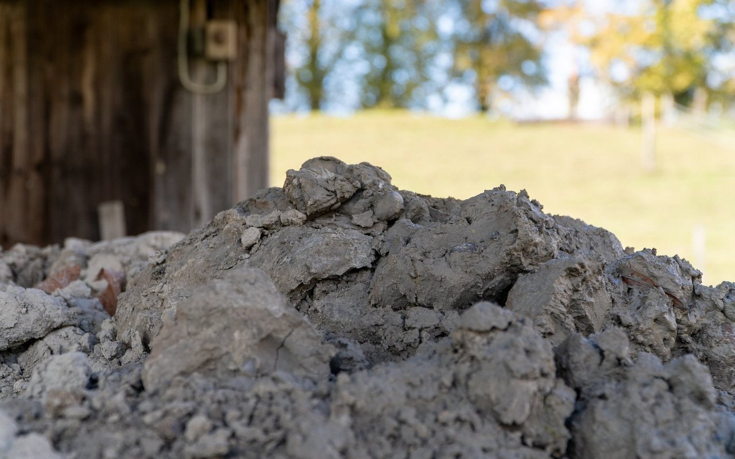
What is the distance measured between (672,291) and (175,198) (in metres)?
3.63

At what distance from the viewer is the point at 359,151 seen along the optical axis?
1544cm

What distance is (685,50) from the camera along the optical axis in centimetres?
2041

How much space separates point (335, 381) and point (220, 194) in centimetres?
341

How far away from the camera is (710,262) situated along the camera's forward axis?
8.63m

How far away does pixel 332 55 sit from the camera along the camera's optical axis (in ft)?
83.6

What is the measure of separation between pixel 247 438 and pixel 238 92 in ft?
12.4

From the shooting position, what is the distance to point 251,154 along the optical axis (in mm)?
4988

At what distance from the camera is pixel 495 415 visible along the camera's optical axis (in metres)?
1.50

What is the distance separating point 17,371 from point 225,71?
3079 millimetres

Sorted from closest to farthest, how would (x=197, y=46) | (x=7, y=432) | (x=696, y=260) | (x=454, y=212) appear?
(x=7, y=432)
(x=454, y=212)
(x=197, y=46)
(x=696, y=260)

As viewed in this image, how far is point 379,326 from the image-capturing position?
6.38ft

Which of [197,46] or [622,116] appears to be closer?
[197,46]

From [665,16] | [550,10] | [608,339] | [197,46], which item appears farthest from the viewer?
[550,10]

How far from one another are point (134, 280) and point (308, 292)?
75cm

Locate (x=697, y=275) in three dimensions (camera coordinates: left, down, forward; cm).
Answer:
(-109, 15, 225)

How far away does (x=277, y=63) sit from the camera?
5.91 metres

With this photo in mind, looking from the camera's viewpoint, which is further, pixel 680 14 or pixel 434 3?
pixel 434 3

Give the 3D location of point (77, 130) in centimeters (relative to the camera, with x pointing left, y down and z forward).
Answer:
(202, -69, 475)

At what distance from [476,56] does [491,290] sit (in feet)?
79.9

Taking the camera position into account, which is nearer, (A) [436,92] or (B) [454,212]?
(B) [454,212]

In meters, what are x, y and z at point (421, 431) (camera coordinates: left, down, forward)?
(-0.12, 0.43, 1.46)

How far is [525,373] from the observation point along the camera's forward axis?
58.6 inches
